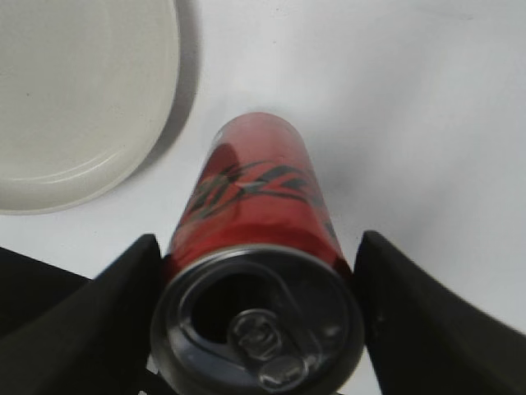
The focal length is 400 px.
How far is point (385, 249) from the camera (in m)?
0.106
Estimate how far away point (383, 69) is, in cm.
24.4
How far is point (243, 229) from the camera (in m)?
0.101
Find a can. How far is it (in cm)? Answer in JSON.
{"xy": [256, 316], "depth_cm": 9.8}
